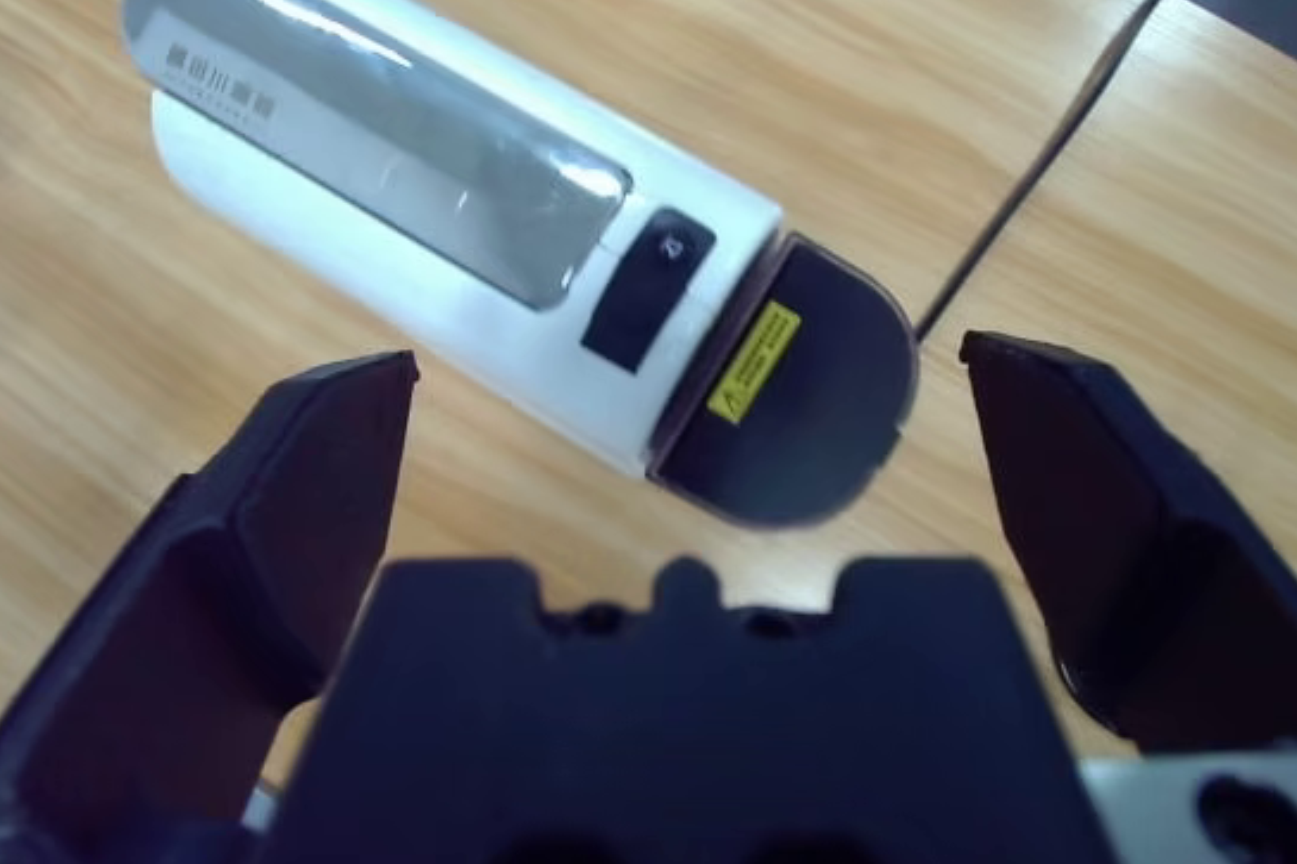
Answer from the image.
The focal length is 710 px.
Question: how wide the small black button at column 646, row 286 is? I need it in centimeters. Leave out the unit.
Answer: 2.1

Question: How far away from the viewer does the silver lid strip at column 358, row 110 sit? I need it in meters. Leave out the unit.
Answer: 0.209

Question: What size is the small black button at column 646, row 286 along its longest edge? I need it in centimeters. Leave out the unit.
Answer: 4.8

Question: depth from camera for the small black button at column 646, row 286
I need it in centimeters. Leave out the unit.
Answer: 20.4

